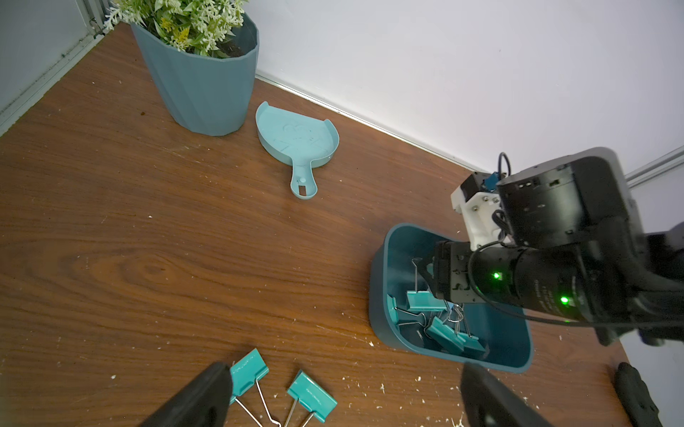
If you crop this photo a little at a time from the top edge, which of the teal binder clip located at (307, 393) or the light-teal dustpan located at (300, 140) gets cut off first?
the light-teal dustpan
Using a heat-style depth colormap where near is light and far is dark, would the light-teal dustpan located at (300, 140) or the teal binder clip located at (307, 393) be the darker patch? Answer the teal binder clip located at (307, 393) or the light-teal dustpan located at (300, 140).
the light-teal dustpan
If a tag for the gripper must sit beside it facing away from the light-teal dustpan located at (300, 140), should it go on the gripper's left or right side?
right
